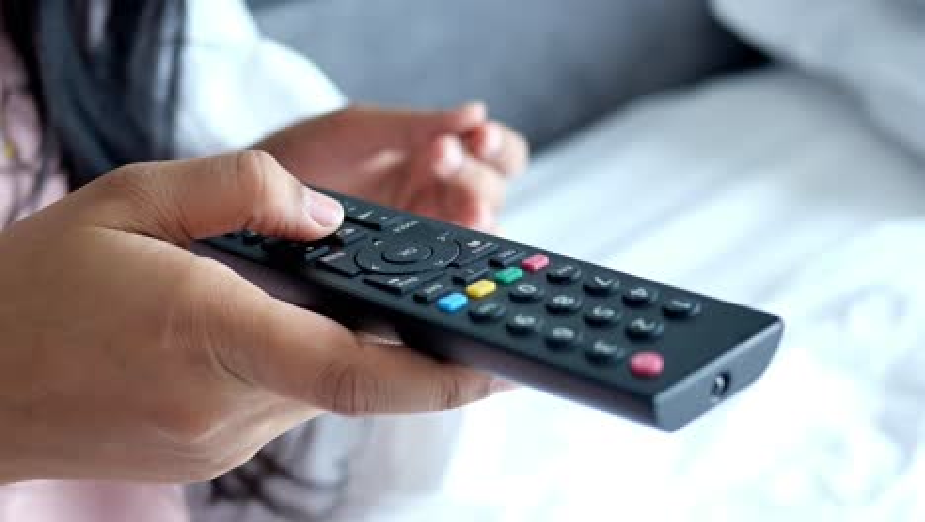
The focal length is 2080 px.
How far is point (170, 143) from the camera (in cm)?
76.9
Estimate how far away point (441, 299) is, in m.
0.523
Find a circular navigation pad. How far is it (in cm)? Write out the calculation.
Pixel: (408, 254)
Endpoints: (356, 260), (457, 250)
Apparent size = sqrt((457 - 356)^2 + (260 - 250)^2) = 101 px
Real size ≈ 2.7 cm
Depth = focal length * real size / apparent size = 2080 * 2.7 / 101 = 55.6 cm
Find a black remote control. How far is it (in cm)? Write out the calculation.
Pixel: (518, 313)
Endpoints: (206, 242), (759, 372)
Apparent size = sqrt((759 - 206)^2 + (372 - 242)^2) = 568 px
Real size ≈ 14.0 cm
Depth = focal length * real size / apparent size = 2080 * 14.0 / 568 = 51.3 cm
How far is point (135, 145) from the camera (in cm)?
76.7
